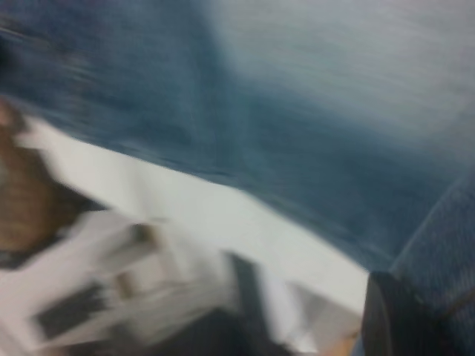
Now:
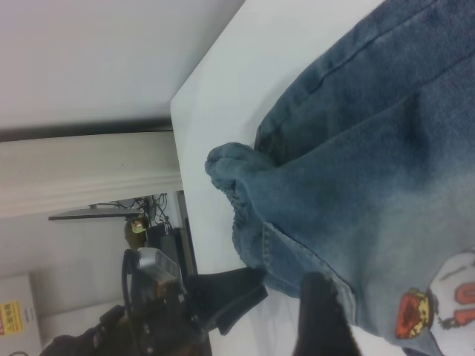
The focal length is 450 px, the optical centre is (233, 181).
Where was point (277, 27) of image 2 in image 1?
out of view
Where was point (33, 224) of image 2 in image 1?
out of view
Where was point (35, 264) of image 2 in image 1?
out of view
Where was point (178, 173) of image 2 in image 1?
out of view
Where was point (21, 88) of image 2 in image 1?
out of view
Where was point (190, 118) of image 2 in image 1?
out of view
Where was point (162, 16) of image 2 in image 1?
out of view
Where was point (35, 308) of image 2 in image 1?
out of view
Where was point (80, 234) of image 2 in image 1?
out of view
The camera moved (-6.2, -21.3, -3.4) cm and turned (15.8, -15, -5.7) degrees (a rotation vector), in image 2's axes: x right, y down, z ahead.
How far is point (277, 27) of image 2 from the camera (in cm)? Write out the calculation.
Match in image 1: out of view, so can't triangulate
Depth ≈ 43.0 cm
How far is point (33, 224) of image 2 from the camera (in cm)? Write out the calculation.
Match in image 1: out of view, so can't triangulate
Depth ≈ 225.6 cm
